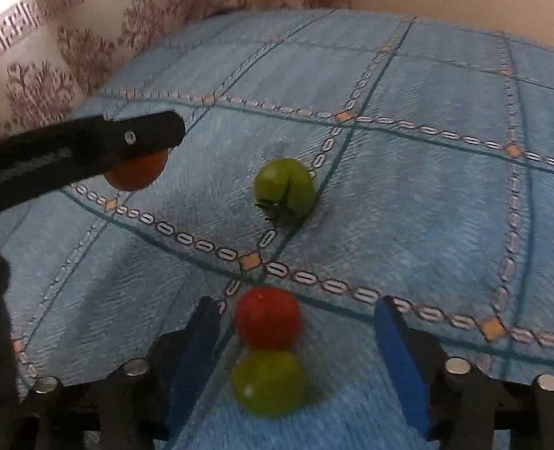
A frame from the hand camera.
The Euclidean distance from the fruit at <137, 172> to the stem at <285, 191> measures 2.9 inches.
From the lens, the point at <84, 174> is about 3.3 inches away.
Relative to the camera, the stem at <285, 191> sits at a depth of 6.5 inches.
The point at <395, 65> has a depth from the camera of 10.3 inches.
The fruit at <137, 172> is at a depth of 5.8 inches.
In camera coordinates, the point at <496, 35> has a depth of 11.5 inches.
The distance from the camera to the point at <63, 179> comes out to 3.1 inches.
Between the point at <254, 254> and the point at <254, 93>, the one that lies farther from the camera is the point at <254, 93>.
